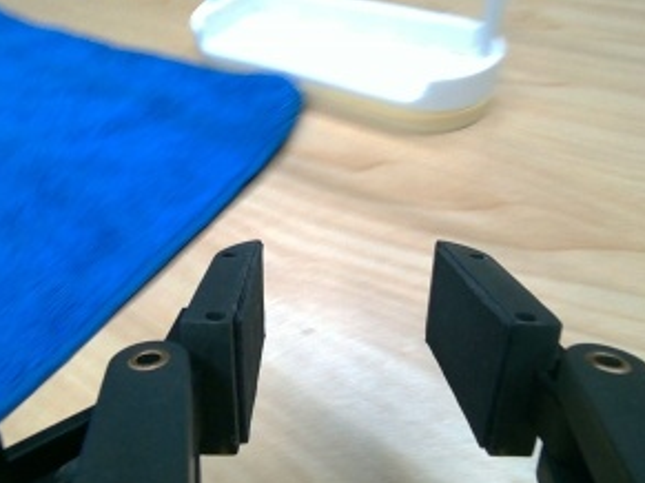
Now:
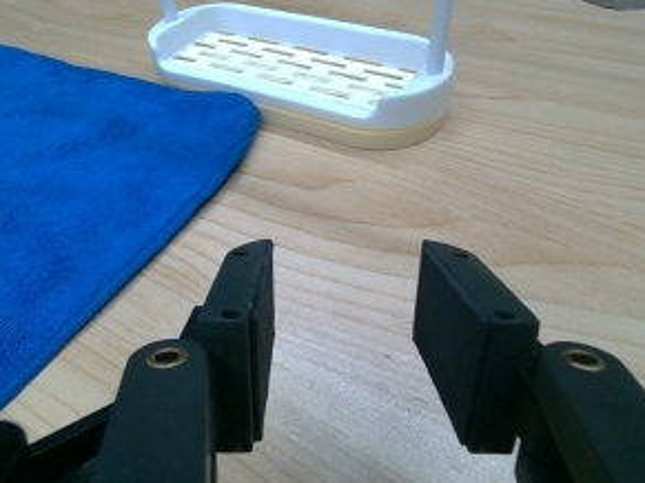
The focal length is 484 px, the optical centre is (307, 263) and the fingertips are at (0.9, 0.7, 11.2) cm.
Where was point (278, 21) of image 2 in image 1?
[321, 2]
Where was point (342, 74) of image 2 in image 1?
[387, 57]
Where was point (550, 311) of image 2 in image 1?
[602, 296]
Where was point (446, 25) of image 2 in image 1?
[498, 7]
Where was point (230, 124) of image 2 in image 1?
[272, 107]
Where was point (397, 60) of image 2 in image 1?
[444, 44]
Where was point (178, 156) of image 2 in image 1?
[220, 136]
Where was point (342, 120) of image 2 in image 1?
[387, 104]
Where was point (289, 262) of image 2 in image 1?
[332, 242]
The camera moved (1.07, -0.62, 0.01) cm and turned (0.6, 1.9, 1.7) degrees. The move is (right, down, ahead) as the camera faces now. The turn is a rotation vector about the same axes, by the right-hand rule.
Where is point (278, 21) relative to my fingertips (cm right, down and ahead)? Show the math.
In image 1: (321, 2)
Lens distortion: small
With the camera's turn undone = (321, 2) rotated by (-0.6, -1.9, -1.7) degrees = (297, 8)
Shift in x = 297 - 278 = 19 px
Pixels from centre = 297 - 307 = -10 px
Depth = (focal length × move right - pixels from centre × move ahead) / shift = (484 × 1.07 - (-10) × 0.01) / 19 = (517.88 - (-0.1)) / 19 = 517.98 / 19 = 27.3 cm
Right of the camera ≈ -1.7 cm
Down from the camera ≈ -13.8 cm
Offset = (right, down, depth) - fingertips = (-1.7, -13.8, 27.3) - (0.9, 0.7, 11.2) = (-2.6, -14.5, 16.1) cm
Between the fingers? no
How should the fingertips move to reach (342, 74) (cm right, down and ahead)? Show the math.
In image 1: (387, 57)
Lens distortion: small
With the camera's turn undone = (387, 57) rotated by (-0.6, -1.9, -1.7) degrees = (364, 62)
Shift in x = 364 - 342 = 22 px
Pixels from centre = 364 - 307 = 57 px
Depth = (focal length × move right - pixels from centre × move ahead) / shift = (484 × 1.07 - 57 × 0.01) / 22 = (517.88 - 0.57) / 22 = 517.31 / 22 = 23.5 cm
Right of the camera = (x - centre x) × depth / focal length = (342 - 307) × 23.5 / 484 = 1.7 cm
Down from the camera = (y - centre y) × depth / focal length = (74 - 263) × 23.5 / 484 = -9.2 cm
Offset = (right, down, depth) - fingertips = (1.7, -9.2, 23.5) - (0.9, 0.7, 11.2) = (0.8, -9.9, 12.3) cm
Between the fingers? no
